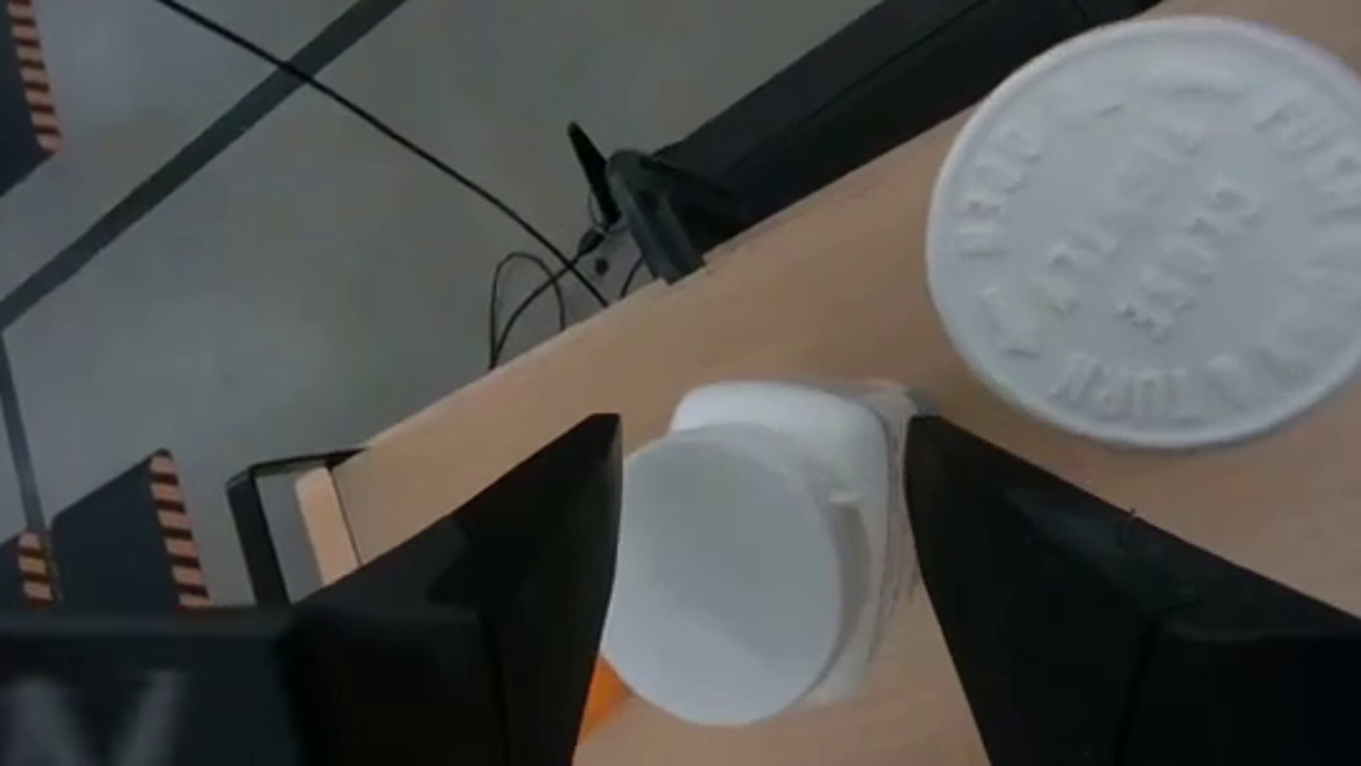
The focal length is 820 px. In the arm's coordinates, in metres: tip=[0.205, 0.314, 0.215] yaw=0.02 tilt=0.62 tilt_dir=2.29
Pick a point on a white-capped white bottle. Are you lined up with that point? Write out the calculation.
White-capped white bottle: at (737, 578)
Going straight down, the gripper lands at: (779, 462)
Gap right in the image ≈ -0.004 m
Gap up in the image ≈ -0.015 m
Image right, in the arm's axes = (cos(yaw), sin(yaw)) = (cos(0.02), sin(0.02)) = (1.000, 0.020)
Image up, in the arm's axes = (-sin(yaw), cos(yaw)) = (-0.020, 1.000)
Move = gap right × image right + gap up × image up = -0.004 × (1.000, 0.020) + (-0.015) × (-0.020, 1.000) = (-0.004, -0.015) m
Goal = tip + move = (0.205, 0.314) + (-0.004, -0.015) = (0.201, 0.299) m
Length of the move = √((-0.004)² + (-0.015)²) = 0.016 m
Lined up (within 0.02 m)? 0.016 < 0.02, so yes
